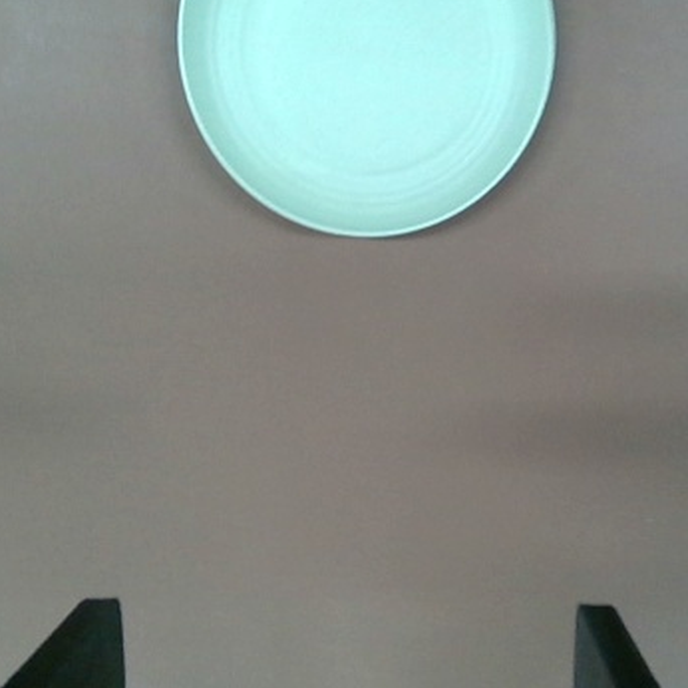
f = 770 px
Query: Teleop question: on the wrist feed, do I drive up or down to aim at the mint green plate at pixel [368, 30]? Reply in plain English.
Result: Camera frame says up.
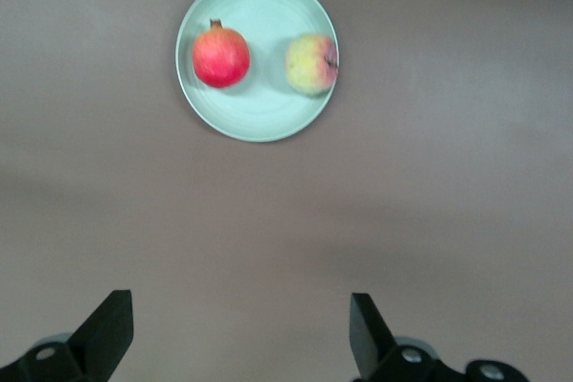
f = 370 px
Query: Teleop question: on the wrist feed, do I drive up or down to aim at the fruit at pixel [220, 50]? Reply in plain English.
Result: Camera frame says up.
